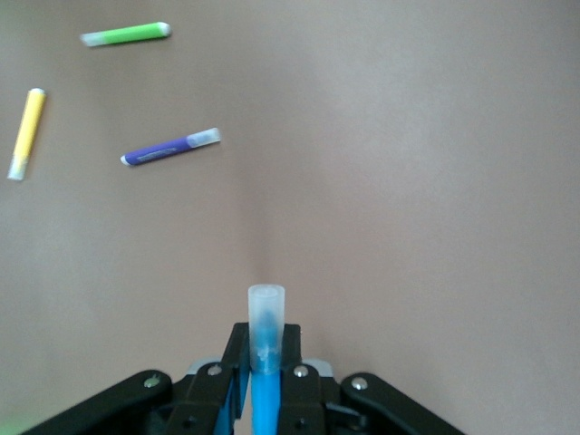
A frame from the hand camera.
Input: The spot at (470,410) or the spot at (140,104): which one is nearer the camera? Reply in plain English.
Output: Looks like the spot at (470,410).
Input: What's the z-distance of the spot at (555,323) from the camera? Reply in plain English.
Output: It's 11.6 in away.
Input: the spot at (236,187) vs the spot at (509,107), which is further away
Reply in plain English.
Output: The spot at (236,187) sits farther back.
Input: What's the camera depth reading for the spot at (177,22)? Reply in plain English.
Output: Maybe 17.4 in.
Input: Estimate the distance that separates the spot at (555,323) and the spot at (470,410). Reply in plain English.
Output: 4.1 in
